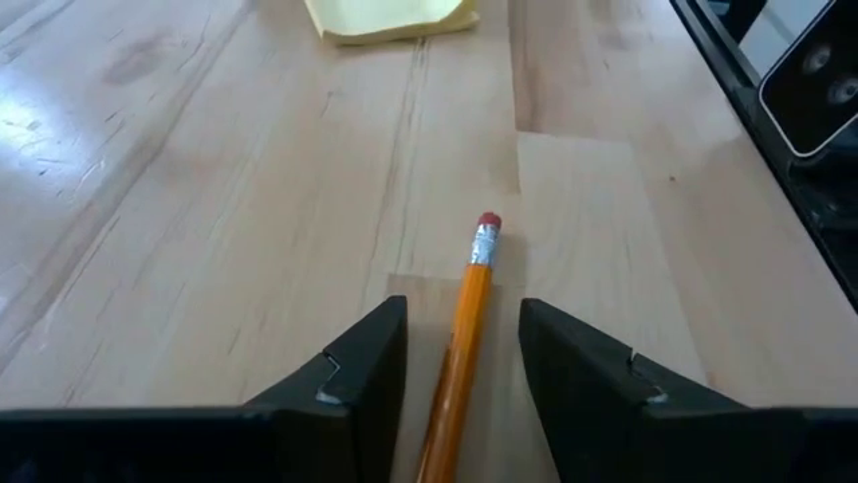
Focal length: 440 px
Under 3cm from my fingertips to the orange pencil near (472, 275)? yes
